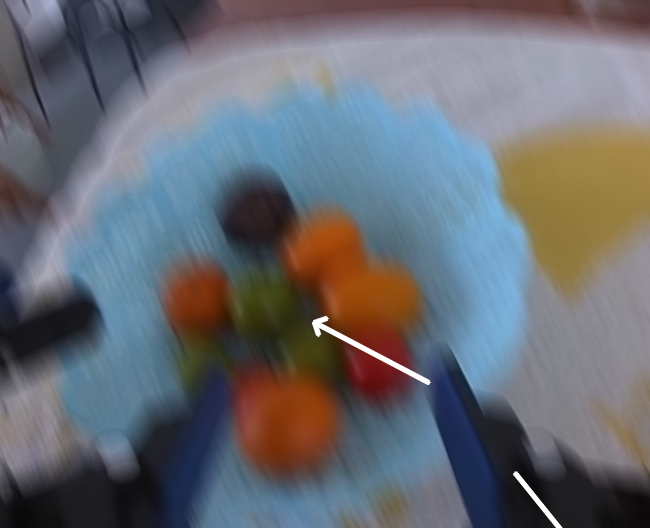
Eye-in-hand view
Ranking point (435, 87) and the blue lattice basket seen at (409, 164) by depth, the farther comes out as point (435, 87).
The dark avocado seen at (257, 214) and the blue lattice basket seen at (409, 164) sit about 82 mm from each other.
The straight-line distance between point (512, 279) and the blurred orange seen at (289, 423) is 95 mm.
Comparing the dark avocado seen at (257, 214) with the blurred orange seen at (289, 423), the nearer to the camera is the blurred orange.
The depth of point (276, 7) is 457 mm.
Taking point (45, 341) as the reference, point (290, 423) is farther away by 39 mm.
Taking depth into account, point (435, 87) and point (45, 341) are 284 mm apart.
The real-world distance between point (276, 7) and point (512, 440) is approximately 508 mm.
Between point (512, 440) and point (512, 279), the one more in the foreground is point (512, 440).
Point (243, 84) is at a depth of 363 mm.
